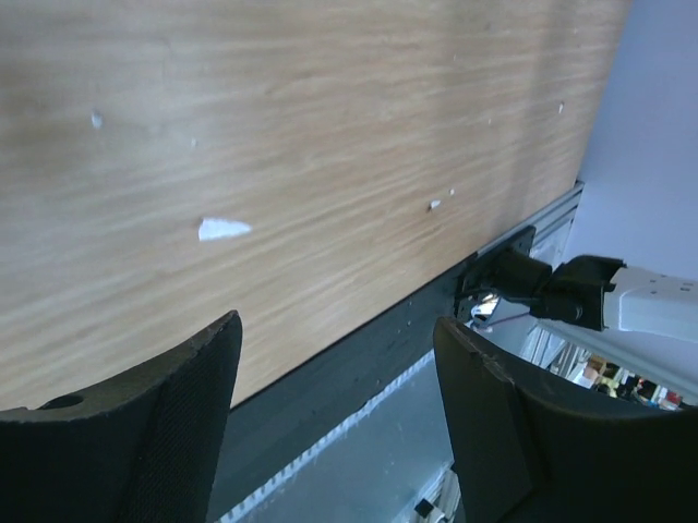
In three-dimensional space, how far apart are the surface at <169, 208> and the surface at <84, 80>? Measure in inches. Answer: approx. 2.7 inches
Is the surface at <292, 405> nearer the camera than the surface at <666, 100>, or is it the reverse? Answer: the surface at <292, 405>
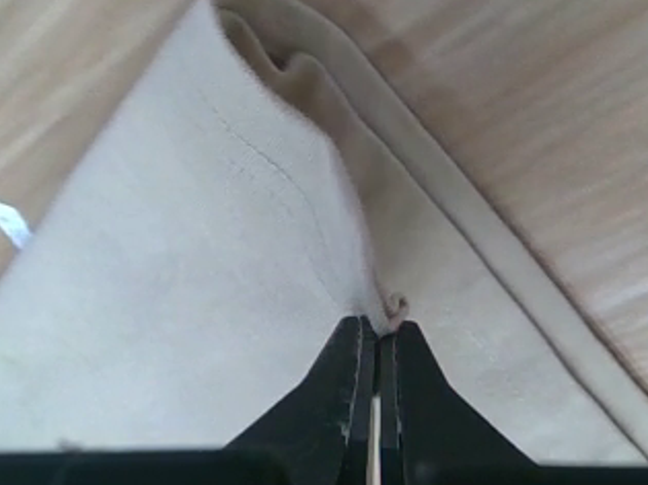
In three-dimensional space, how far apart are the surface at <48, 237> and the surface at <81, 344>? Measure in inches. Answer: approx. 1.3 inches
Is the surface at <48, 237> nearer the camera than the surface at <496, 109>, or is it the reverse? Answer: the surface at <496, 109>
